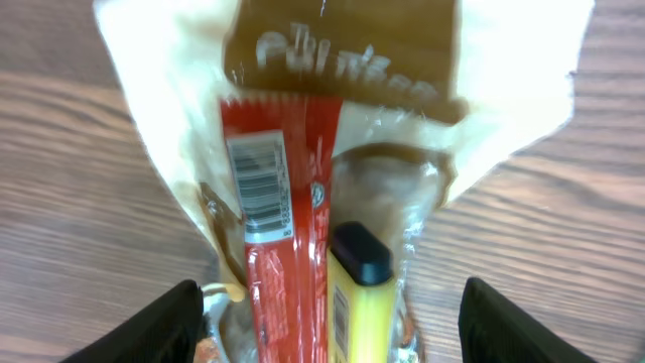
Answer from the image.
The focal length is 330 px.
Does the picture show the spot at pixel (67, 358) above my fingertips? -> No.
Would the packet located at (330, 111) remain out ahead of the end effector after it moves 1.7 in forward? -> No
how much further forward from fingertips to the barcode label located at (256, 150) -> Close to 1.8 cm.
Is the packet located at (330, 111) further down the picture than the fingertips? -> No.
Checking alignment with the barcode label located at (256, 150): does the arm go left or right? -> Left, that's it.
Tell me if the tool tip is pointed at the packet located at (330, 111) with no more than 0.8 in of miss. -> No
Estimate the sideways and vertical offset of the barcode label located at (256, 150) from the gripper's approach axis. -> Move 1.8 cm to the left and 3.9 cm up.
